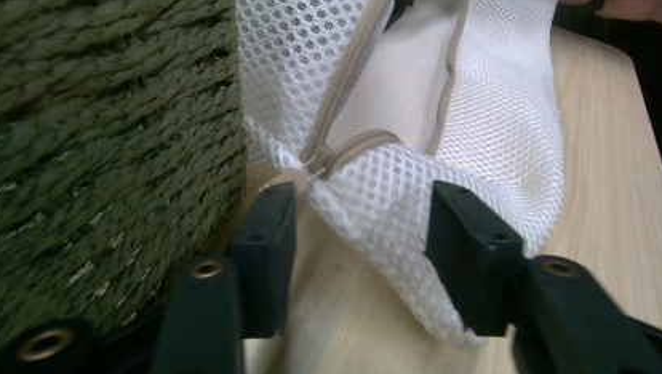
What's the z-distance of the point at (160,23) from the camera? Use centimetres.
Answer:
7.2 cm
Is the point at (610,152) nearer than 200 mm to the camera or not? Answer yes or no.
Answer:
no
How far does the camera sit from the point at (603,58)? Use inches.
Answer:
13.8 in
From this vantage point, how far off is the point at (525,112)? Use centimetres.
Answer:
21.5 cm
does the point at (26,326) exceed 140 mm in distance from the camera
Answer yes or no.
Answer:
no
